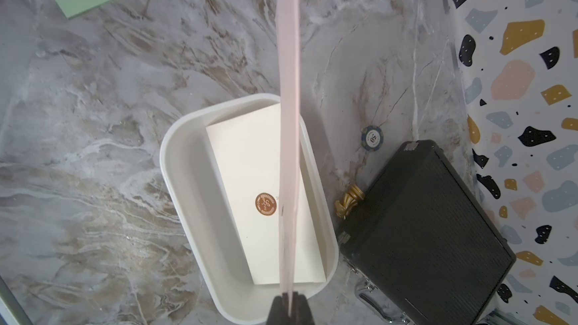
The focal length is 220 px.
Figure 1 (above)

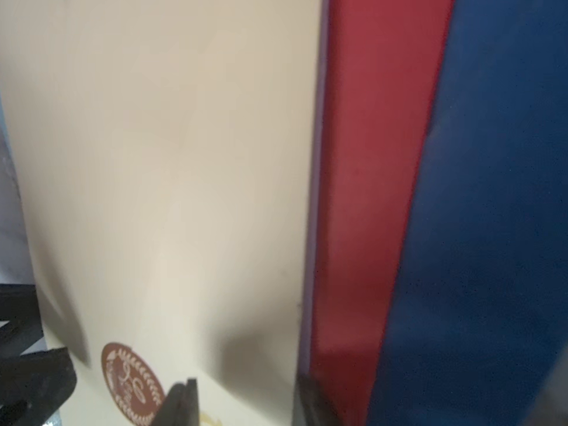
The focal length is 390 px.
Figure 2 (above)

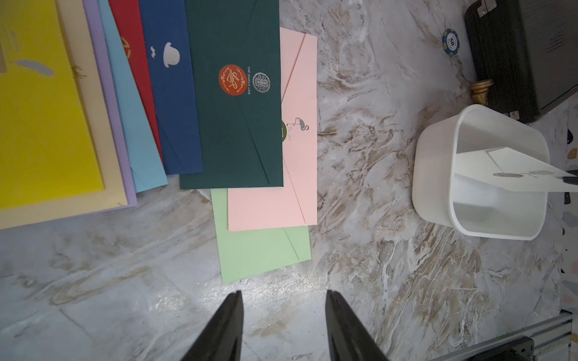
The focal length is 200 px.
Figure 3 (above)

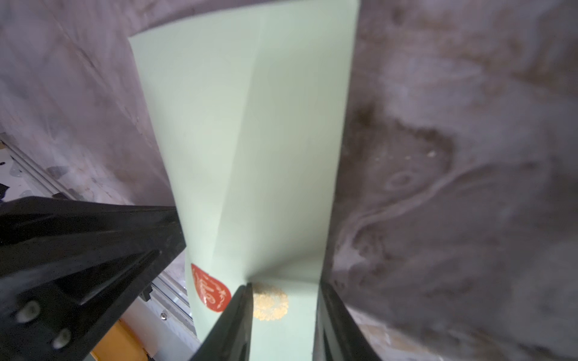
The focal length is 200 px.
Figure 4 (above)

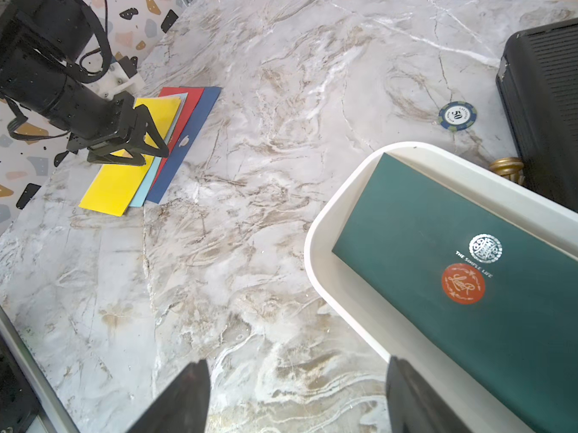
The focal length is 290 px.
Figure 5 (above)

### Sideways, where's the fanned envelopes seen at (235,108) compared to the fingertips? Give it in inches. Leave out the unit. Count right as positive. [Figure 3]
-2.2

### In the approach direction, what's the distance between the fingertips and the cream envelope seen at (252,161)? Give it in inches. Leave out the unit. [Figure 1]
7.8

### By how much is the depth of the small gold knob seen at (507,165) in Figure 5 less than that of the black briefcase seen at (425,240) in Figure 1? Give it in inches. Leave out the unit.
2.6

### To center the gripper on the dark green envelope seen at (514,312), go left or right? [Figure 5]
right

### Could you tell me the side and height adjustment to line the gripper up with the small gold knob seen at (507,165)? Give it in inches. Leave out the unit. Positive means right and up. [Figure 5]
[+7.8, +0.1]

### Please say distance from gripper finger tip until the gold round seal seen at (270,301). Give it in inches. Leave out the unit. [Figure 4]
0.5

